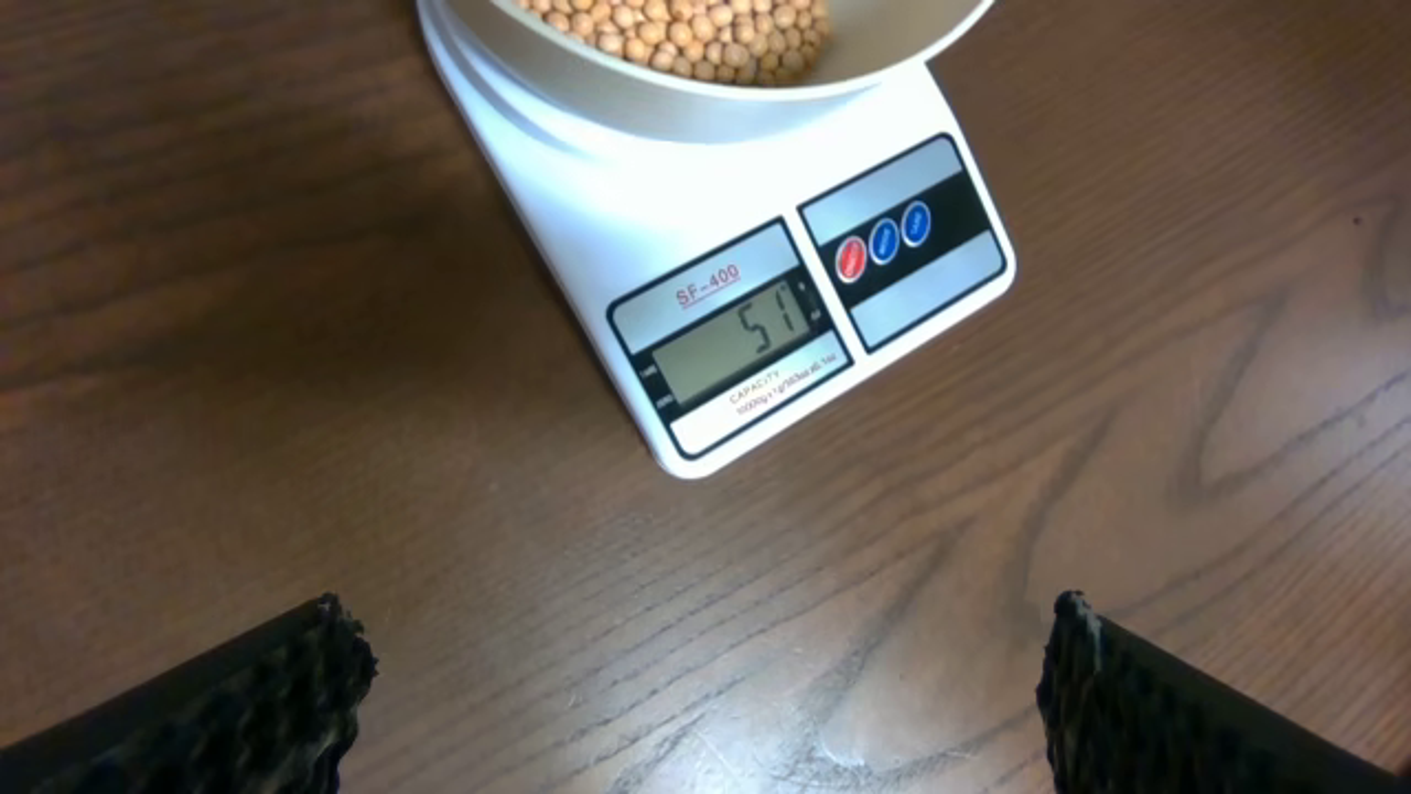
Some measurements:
How long is the display please in millimeters? Digits only.
51

How wide is the display, for grasping purposes in millimeters? Digits only.
19

Please determine how far apart the display at (761, 323) and the scale at (766, 261) are. Give it in millimeters. Digits only.
20

